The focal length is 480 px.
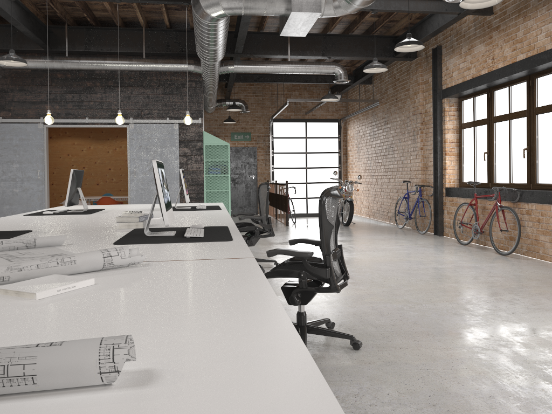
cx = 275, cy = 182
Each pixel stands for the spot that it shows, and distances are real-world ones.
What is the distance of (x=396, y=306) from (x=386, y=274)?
137 centimetres

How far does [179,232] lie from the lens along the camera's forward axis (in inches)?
129

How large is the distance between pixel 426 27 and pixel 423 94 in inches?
61.6

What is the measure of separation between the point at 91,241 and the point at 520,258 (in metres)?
5.74

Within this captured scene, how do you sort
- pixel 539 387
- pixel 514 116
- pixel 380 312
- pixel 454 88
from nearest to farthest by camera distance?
pixel 539 387 < pixel 380 312 < pixel 514 116 < pixel 454 88

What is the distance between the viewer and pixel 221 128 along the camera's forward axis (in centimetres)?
1462

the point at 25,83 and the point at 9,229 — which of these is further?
the point at 25,83

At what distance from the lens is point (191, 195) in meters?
9.55

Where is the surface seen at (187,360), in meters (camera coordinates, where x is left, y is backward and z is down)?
(0.18, -0.98, 0.36)

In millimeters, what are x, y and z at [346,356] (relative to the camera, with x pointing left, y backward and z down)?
(-451, -3035, 1101)

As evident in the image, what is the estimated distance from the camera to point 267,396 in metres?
0.81

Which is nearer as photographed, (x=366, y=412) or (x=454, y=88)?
(x=366, y=412)

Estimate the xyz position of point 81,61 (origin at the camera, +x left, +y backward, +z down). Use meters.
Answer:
(3.52, -8.63, -2.20)

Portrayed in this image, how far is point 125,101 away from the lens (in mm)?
9356

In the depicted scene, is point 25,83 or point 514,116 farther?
point 25,83

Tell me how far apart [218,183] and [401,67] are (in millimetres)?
4853

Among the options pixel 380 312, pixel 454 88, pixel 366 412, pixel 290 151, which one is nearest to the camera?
pixel 366 412

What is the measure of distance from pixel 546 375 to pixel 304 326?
1442 mm

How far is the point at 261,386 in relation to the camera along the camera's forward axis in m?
0.85

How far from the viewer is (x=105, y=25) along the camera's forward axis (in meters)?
9.57

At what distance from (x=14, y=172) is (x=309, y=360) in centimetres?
954

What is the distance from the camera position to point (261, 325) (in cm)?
120

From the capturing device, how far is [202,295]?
151 cm
